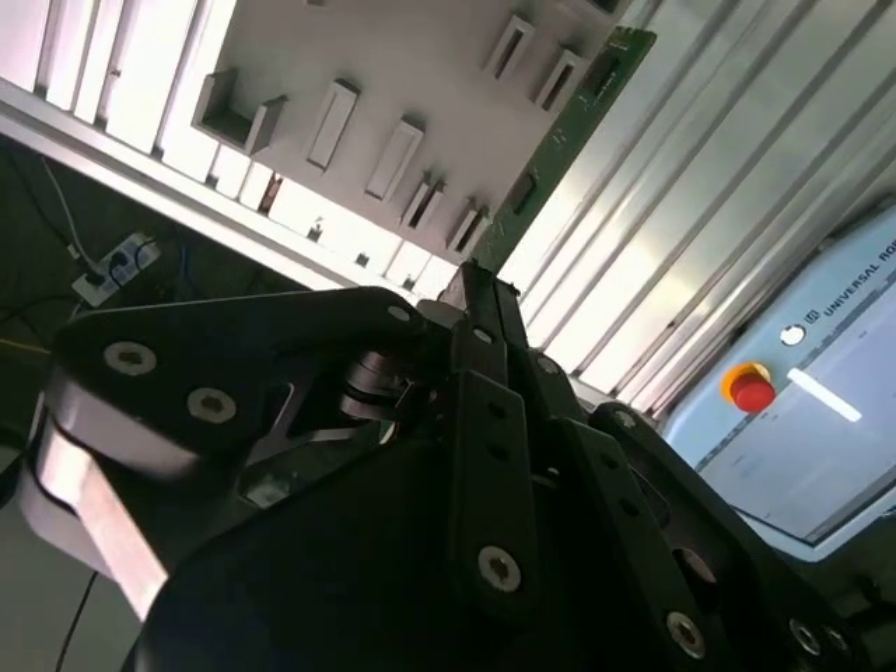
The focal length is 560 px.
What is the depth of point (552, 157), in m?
0.177
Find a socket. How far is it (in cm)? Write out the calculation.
Position in the image: (94, 294)
Opposite edges: (106, 256), (127, 282)
Apparent size = √((127 - 106)² + (282 - 256)²) = 33 px
Physical size ≈ 7.3 cm
Depth = focal length × physical size / apparent size = 560 × 7.3 / 33 = 123.9 cm
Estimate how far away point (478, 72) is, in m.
0.348
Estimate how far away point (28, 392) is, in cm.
150.4
